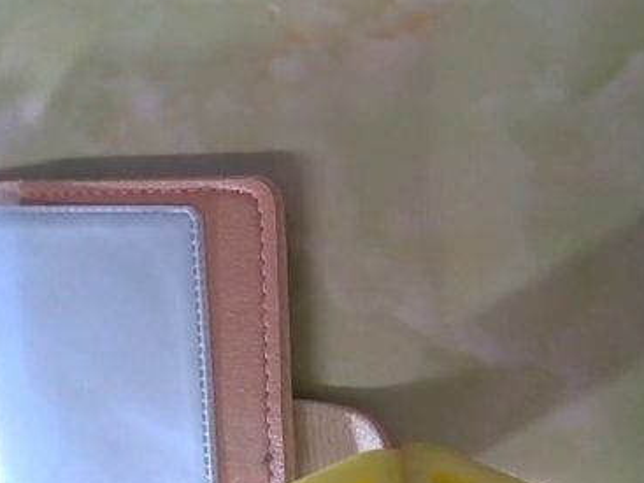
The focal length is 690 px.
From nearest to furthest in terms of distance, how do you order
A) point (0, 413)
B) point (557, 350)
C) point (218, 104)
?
point (557, 350), point (218, 104), point (0, 413)

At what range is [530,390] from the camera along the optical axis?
0.377 feet

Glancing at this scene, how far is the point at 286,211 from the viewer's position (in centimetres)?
12.9

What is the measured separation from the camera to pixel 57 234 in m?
0.143

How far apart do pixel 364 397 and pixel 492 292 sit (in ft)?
0.104

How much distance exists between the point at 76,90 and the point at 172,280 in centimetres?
4.6

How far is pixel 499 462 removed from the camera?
119mm

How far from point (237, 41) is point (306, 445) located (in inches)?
3.05

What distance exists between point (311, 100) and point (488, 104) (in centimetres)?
3.2

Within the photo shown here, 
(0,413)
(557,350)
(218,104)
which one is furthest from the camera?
(0,413)

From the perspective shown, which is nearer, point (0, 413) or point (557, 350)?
point (557, 350)

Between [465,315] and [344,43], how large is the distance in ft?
0.173

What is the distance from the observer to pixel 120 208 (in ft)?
0.451

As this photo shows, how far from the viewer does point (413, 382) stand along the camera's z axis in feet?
0.405

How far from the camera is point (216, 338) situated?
134 mm

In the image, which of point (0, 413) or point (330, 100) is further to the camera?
point (0, 413)

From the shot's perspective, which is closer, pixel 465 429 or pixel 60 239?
pixel 465 429

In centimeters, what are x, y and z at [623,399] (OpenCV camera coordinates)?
(5.0, 2.6, 10.9)

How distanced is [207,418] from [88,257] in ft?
0.131

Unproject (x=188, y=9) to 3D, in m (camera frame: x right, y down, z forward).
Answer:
(-0.025, -0.045, 0.132)

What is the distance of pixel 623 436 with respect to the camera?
11.0cm

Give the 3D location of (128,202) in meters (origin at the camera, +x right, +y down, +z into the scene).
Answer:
(-0.037, -0.008, 0.137)

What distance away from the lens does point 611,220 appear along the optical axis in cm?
10.6
